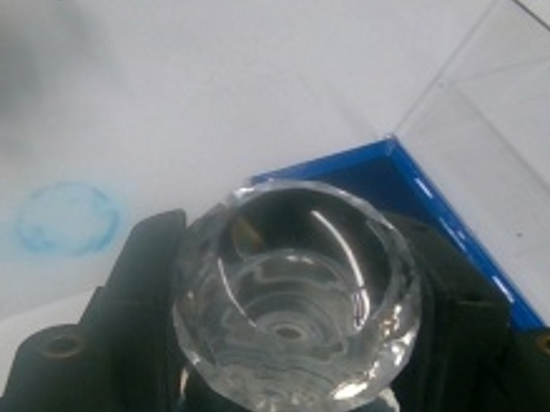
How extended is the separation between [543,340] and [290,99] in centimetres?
27.1

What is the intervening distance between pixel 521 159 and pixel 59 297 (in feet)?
0.845

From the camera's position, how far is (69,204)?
0.263m

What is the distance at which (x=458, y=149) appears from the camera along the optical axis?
0.320 metres

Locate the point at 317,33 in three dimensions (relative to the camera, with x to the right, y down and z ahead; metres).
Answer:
(0.028, -0.114, 0.373)

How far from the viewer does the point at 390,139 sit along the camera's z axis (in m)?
0.292

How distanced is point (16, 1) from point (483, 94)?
0.296 m

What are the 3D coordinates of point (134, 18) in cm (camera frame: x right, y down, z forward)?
(-9.3, -12.3, 36.0)

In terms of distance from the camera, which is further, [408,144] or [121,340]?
[408,144]

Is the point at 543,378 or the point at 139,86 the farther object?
the point at 139,86

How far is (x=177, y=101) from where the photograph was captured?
0.317 metres

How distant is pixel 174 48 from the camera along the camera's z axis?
346 millimetres

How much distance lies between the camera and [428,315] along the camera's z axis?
0.081m

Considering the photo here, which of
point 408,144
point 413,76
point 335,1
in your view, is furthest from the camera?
point 335,1

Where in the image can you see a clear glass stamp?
[295,305]

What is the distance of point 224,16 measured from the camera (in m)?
0.373

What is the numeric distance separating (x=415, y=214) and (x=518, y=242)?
2.35 inches

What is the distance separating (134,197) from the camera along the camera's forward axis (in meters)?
0.270
